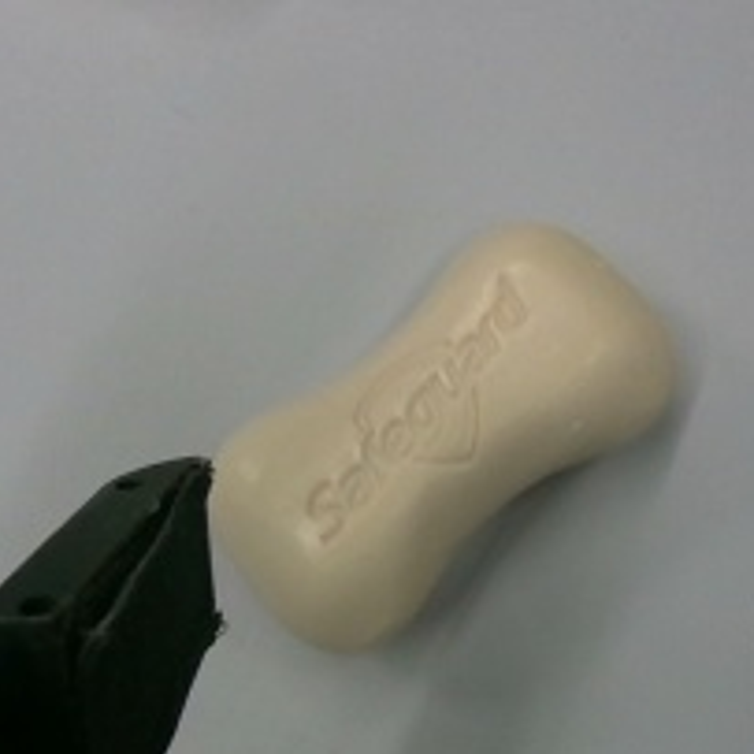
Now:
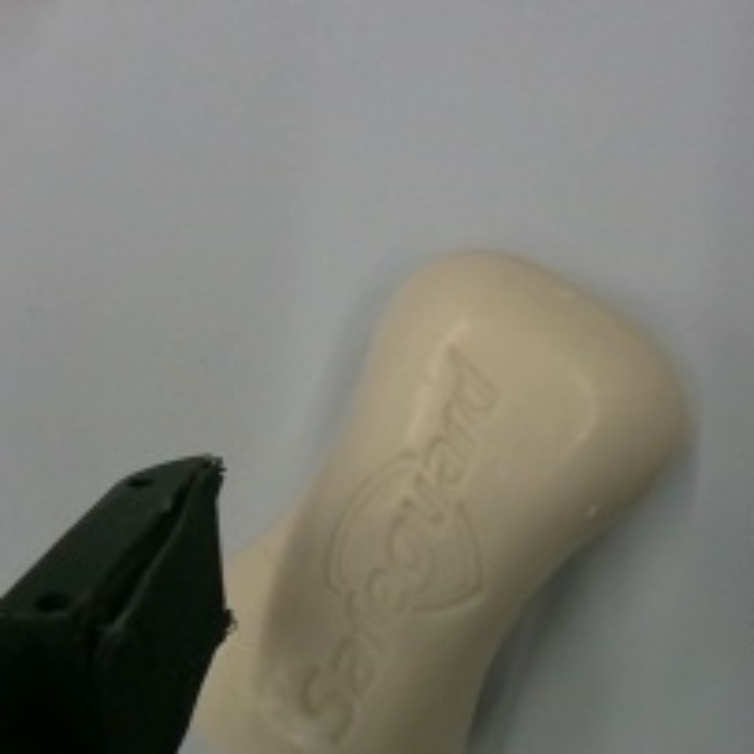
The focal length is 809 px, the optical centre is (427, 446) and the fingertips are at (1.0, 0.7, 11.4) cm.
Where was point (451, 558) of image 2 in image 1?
[455, 426]
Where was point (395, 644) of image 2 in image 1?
[393, 480]
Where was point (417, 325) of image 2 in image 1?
[483, 257]
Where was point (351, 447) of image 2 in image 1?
[408, 331]
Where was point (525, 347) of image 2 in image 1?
[560, 289]
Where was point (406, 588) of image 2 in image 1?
[414, 440]
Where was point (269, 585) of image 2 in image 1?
[312, 413]
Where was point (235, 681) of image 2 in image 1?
[260, 478]
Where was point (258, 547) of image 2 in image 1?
[315, 392]
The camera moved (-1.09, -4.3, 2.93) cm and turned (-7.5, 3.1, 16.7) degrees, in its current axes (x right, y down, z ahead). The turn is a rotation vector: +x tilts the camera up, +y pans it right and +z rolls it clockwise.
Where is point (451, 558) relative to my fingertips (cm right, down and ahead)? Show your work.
In image 1: (455, 426)
Lens distortion: small
With the camera's turn undone = (455, 426) rotated by (7.5, -3.1, -16.7) degrees = (389, 320)
Parallax in y = 320 - 558 = -238 px
Pixels from centre = 320 - 446 = -126 px
Depth = (focal length * move down - pixels from centre * move ahead) / parallax = (809 * (-4.3) - (-126) * 2.93) / (-238) = (-3478.7 - (-369.18)) / (-238) = -3109.52 / (-238) = 13.1 cm
Right of the camera = (x - centre x) * depth / focal length = (451 - 427) * 13.1 / 809 = 0.4 cm
Down from the camera = (y - centre y) * depth / focal length = (558 - 446) * 13.1 / 809 = 1.8 cm
Offset = (right, down, depth) - fingertips = (0.4, 1.8, 13.1) - (1.0, 0.7, 11.4) = (-0.6, 1.1, 1.7) cm
Would closing now pinch that exact spot? maybe
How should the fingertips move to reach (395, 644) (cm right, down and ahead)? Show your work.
In image 1: (393, 480)
Lens distortion: small
With the camera's turn undone = (393, 480) rotated by (7.5, -3.1, -16.7) degrees = (345, 390)
Parallax in y = 390 - 644 = -254 px
Pixels from centre = 390 - 446 = -56 px
Depth = (focal length * move down - pixels from centre * move ahead) / parallax = (809 * (-4.3) - (-56) * 2.93) / (-254) = (-3478.7 - (-164.08)) / (-254) = -3314.62 / (-254) = 13.0 cm
Right of the camera = (x - centre x) * depth / focal length = (395 - 427) * 13.0 / 809 = -0.5 cm
Down from the camera = (y - centre y) * depth / focal length = (644 - 446) * 13.0 / 809 = 3.2 cm
Offset = (right, down, depth) - fingertips = (-0.5, 3.2, 13.0) - (1.0, 0.7, 11.4) = (-1.5, 2.5, 1.6) cm
Would closing now pinch that exact spot? no
